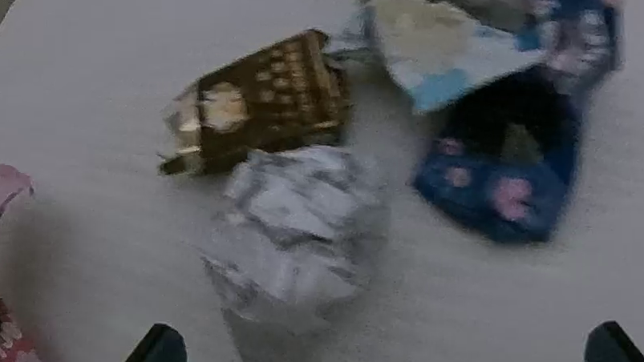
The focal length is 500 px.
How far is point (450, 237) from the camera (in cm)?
19.9
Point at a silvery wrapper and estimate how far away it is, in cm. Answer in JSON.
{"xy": [298, 233], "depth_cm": 15.7}
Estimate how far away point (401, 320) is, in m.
0.19
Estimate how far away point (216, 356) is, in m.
0.18
